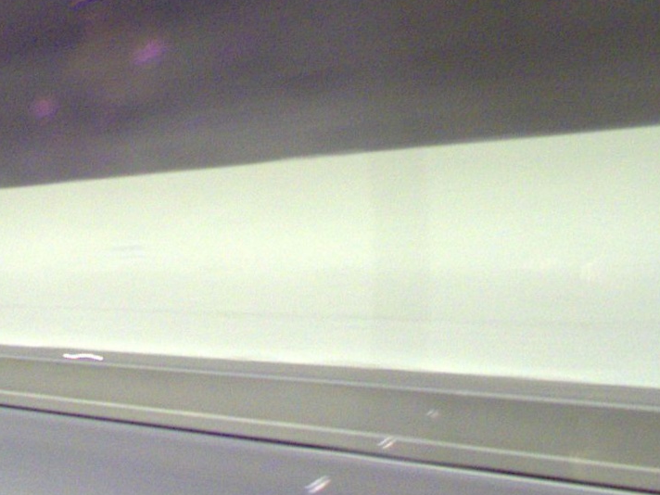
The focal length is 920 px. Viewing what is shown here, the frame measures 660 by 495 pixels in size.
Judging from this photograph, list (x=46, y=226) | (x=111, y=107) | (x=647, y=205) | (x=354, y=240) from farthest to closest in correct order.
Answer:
(x=46, y=226) > (x=111, y=107) > (x=354, y=240) > (x=647, y=205)

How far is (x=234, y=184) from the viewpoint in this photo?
14477 millimetres

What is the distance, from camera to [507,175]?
12.6 metres

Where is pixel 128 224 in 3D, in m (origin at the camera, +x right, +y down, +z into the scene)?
(-3.42, -0.38, 15.60)

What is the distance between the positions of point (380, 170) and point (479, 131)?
1.46 m

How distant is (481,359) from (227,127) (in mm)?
4882

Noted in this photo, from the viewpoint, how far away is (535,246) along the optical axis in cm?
1260

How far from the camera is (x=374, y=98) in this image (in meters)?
13.0

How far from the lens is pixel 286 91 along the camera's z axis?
13423 millimetres

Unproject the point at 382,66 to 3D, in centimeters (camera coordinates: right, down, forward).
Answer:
(63, -231, 1266)

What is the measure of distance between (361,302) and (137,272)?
4134 mm

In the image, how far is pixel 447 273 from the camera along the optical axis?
1311cm

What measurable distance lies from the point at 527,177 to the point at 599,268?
1.36 meters

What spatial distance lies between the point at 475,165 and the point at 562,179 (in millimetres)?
1057

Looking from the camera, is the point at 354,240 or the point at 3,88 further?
the point at 3,88

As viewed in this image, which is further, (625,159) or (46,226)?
(46,226)

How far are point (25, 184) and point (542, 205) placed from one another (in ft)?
29.8

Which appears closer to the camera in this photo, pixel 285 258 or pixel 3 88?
pixel 285 258

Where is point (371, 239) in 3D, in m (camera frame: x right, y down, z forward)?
(0.53, -0.10, 13.61)

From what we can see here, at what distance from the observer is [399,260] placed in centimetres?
1342

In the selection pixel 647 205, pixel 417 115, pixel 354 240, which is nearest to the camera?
pixel 647 205

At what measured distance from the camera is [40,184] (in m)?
16.3

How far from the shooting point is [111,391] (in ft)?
28.6
